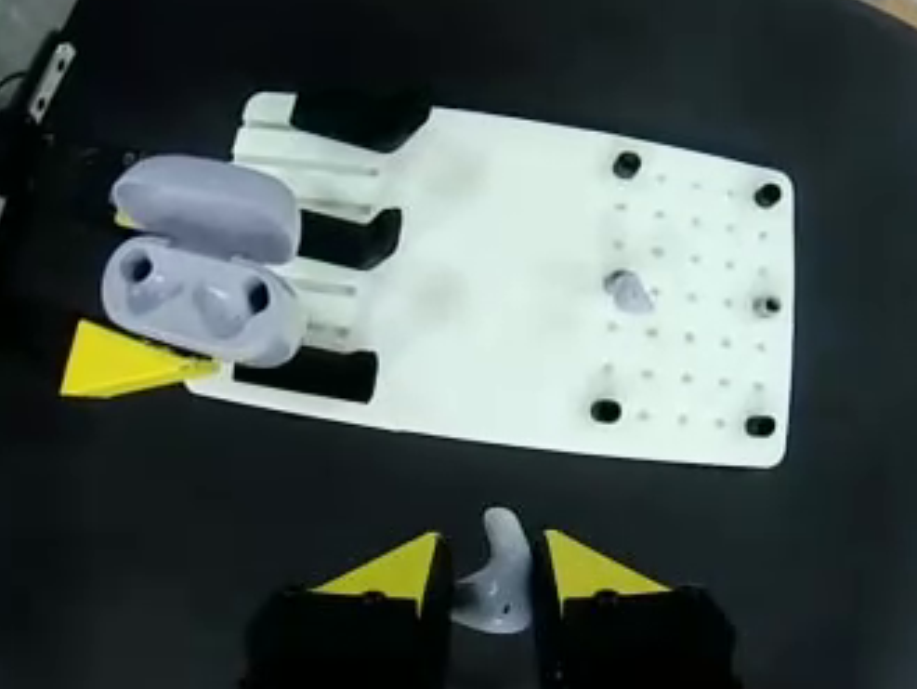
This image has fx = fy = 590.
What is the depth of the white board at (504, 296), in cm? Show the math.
Physical span ≈ 15.8 cm
Edge pixels: (484, 441), (530, 120)
Apparent span = √((530 - 484)² + (441 - 120)²) = 324 px
Distance from the camera = focal length · physical span / apparent span = 590 · 15.8 / 324 = 28.8 cm
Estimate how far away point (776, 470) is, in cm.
27.5
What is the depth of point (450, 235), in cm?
27.2
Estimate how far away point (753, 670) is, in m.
0.258
